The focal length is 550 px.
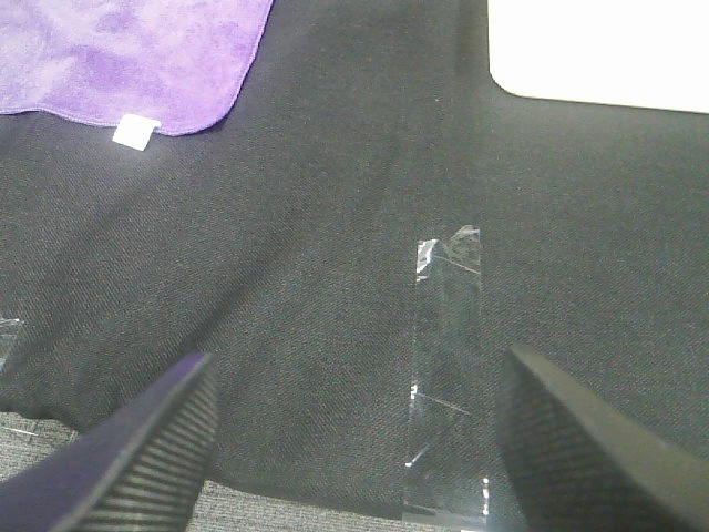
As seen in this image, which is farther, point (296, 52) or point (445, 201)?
point (296, 52)

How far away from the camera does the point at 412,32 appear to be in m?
0.521

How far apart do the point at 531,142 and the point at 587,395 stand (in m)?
0.382

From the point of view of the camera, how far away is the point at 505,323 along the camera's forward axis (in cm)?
36.2

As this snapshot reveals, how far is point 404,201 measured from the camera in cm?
41.5

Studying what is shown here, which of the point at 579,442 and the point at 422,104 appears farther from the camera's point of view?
the point at 422,104

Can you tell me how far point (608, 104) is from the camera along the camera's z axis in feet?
1.544

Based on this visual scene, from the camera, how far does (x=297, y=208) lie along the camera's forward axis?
411 mm

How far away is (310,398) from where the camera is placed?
335mm

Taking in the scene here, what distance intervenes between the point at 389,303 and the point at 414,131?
0.520 ft

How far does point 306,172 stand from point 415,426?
0.206 meters

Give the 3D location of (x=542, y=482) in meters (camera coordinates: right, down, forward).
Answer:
(0.034, 0.042, 0.100)

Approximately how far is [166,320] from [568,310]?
263 mm

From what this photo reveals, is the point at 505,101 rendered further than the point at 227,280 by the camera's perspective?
Yes

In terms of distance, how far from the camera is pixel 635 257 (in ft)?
1.277

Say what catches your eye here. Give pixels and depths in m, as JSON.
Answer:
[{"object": "tag", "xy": [136, 131], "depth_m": 0.451}]

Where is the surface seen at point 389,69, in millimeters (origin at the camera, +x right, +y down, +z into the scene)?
(31, -158, 493)

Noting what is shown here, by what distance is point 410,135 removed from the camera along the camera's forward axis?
45.0 centimetres
